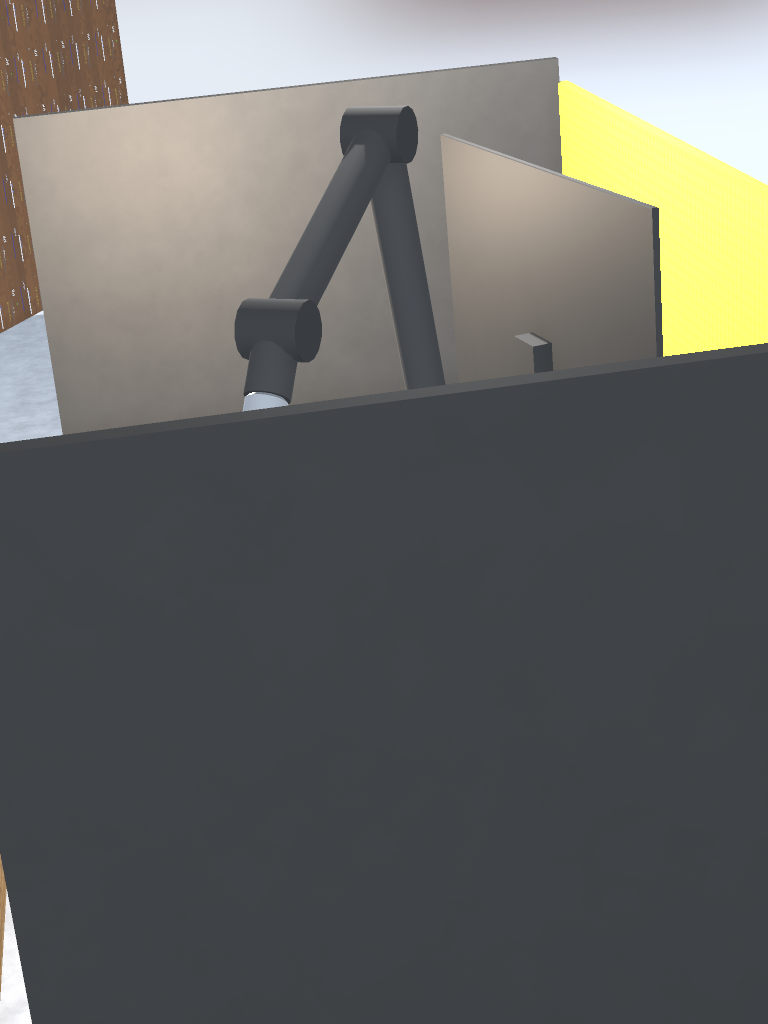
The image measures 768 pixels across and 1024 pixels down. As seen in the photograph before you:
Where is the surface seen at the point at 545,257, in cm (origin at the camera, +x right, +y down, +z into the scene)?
(19.1, -30.1, 217.4)

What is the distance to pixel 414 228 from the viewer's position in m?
2.012

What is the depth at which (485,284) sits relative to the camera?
2.367m

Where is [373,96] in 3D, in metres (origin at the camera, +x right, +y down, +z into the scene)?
(-0.016, -0.638, 2.825)

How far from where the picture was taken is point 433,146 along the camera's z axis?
2867 mm

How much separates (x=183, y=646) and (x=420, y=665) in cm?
16.3

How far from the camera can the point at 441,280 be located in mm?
2945

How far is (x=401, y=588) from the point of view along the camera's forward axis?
4.064 ft

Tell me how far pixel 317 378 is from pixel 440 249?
0.937 feet

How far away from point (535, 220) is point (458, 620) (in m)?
1.024

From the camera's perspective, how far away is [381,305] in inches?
115.88

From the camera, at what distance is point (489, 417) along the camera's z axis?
1206mm

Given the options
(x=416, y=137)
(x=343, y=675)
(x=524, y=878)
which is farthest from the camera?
(x=416, y=137)

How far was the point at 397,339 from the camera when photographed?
2089 millimetres

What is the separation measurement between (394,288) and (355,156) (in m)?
0.185

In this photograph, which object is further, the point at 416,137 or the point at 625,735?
the point at 416,137

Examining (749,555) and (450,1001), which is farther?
(450,1001)

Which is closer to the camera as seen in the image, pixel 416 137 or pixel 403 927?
pixel 403 927

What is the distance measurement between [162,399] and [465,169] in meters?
0.789

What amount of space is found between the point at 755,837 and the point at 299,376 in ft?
5.649

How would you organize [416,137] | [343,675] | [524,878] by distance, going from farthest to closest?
[416,137] > [524,878] > [343,675]

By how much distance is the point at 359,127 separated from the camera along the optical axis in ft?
6.365

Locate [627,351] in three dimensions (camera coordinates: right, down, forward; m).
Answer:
(0.268, -0.176, 2.021)
